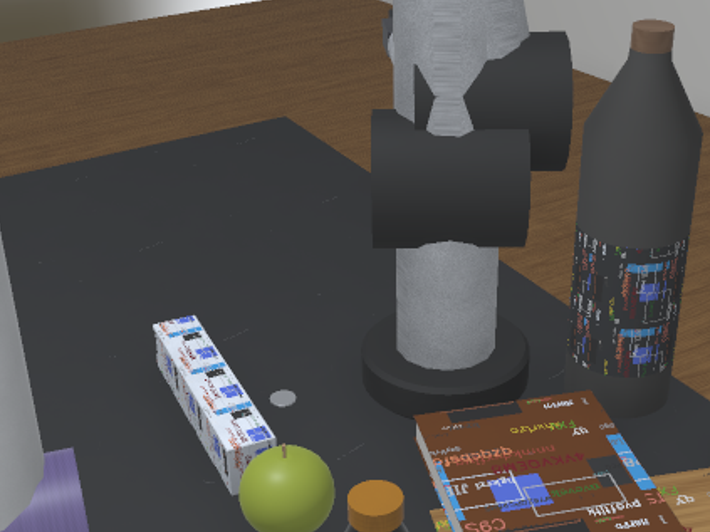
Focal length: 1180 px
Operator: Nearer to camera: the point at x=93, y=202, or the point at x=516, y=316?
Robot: point at x=516, y=316
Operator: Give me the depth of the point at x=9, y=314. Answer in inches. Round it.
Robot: 19
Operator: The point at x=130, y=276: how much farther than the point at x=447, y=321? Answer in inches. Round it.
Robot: 10
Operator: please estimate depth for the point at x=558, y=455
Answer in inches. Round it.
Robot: 34
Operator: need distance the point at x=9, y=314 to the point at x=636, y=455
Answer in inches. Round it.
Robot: 22
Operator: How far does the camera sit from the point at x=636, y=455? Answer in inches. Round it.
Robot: 35
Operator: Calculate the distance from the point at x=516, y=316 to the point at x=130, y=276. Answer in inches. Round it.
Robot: 15
